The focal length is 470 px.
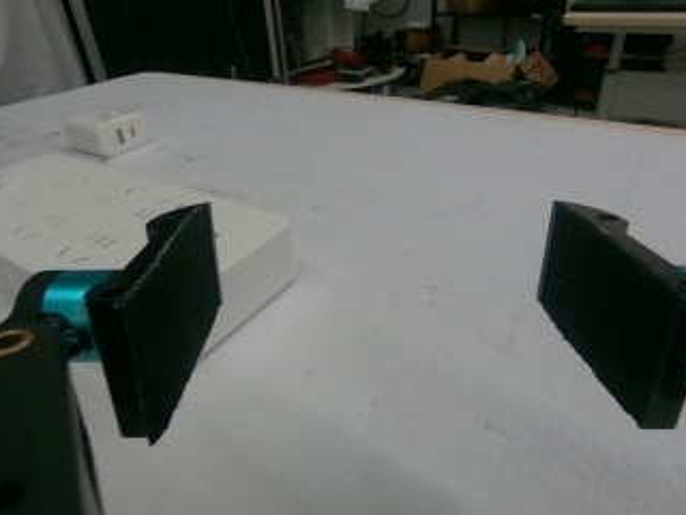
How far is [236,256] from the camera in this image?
0.187 m

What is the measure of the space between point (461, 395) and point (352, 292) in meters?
0.070

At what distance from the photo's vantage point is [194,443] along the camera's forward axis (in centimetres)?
15.1

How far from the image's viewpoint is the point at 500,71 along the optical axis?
88.66 inches

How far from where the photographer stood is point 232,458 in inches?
5.74

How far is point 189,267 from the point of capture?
0.312 ft

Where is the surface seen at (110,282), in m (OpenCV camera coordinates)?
(-0.037, 0.004, 0.074)

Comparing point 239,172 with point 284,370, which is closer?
point 284,370

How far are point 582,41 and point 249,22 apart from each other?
5.398ft

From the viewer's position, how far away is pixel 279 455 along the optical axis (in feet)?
0.477

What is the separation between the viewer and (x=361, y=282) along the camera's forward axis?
218mm

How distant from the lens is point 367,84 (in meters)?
2.764

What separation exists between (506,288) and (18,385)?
7.41 inches

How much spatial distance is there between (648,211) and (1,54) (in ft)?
5.978

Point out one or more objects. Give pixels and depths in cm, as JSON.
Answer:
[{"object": "strip", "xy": [103, 230], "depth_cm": 21.5}]

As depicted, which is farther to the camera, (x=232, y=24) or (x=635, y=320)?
(x=232, y=24)

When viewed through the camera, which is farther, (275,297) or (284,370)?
(275,297)

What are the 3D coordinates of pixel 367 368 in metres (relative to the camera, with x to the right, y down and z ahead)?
(0.009, 0.041, 0.173)
